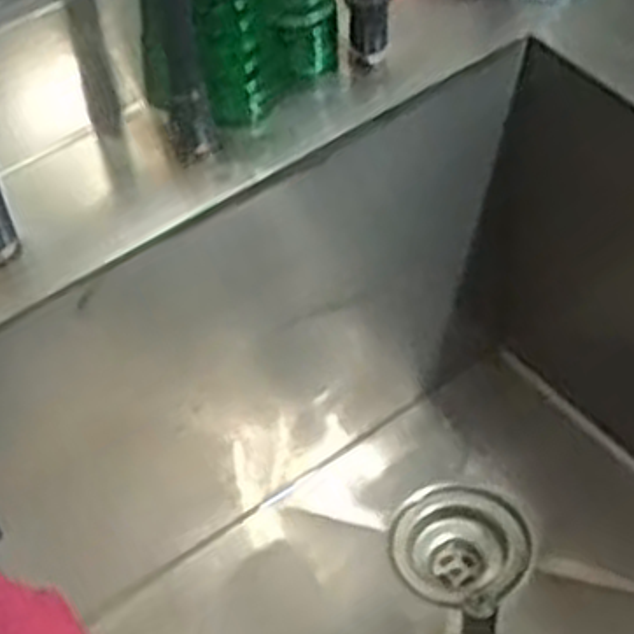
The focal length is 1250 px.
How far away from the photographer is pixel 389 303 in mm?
1069

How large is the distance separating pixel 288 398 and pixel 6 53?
15.95 inches

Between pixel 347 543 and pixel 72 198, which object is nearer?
pixel 72 198

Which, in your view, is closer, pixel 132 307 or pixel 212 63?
pixel 212 63

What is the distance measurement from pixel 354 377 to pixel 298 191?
0.182 meters

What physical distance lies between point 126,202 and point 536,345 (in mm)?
401

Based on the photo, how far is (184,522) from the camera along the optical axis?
42.33 inches

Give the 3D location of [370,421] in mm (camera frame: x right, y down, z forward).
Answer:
(48, 93, 1113)

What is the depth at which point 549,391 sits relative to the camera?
1103 millimetres

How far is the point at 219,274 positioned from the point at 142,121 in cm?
18.4

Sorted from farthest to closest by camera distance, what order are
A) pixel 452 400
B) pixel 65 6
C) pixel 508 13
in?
pixel 452 400
pixel 508 13
pixel 65 6

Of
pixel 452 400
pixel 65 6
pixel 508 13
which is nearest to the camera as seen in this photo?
pixel 65 6

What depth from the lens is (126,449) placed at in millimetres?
1057

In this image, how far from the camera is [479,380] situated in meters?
1.127

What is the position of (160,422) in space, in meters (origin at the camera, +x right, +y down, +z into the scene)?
(-0.133, 0.090, 1.064)

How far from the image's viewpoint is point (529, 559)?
1007mm

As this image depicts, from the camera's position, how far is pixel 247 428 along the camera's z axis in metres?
1.076

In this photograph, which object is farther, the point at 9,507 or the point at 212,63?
the point at 9,507

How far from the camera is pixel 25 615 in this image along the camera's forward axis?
1.943ft

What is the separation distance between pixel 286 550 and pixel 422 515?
120 mm

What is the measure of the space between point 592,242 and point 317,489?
31.3cm

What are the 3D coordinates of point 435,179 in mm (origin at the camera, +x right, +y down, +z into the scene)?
(93, -108, 993)

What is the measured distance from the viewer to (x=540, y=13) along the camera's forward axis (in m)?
0.961
